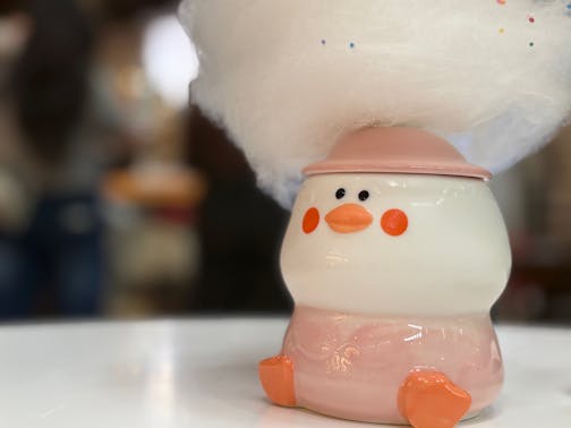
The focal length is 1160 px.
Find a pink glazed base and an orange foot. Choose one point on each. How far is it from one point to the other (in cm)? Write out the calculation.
Pink glazed base: pixel (386, 359), depth ≈ 49.6 cm
Orange foot: pixel (278, 379), depth ≈ 52.0 cm
Gap across the image ≈ 4.8 cm
Depth gap = 52.0 - 49.6 = 2.4 cm
Distance = √(gap across the image² + depth gap²) = √(4.8² + 2.4²) = 5.4 cm
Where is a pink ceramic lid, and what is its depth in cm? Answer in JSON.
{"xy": [394, 155], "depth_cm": 50.7}
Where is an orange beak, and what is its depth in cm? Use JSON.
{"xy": [348, 219], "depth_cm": 50.2}
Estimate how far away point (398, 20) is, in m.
0.488
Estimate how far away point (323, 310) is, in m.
0.514
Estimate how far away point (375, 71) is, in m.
0.494
